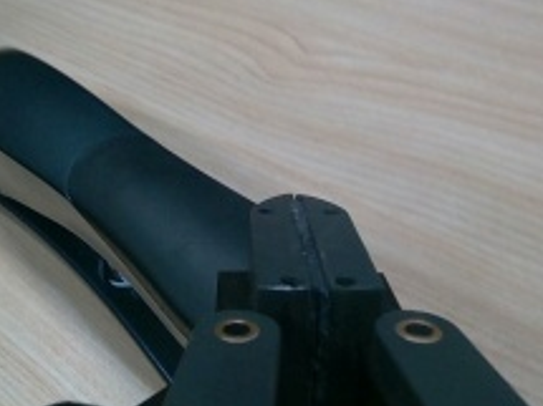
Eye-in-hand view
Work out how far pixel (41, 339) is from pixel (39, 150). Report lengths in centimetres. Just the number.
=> 7.1
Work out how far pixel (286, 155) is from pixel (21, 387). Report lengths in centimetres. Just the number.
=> 13.8
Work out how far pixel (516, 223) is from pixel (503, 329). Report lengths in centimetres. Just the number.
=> 4.5
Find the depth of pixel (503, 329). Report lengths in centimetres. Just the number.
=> 17.9
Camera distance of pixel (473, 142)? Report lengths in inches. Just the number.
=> 9.2
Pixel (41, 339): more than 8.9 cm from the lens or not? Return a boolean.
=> true
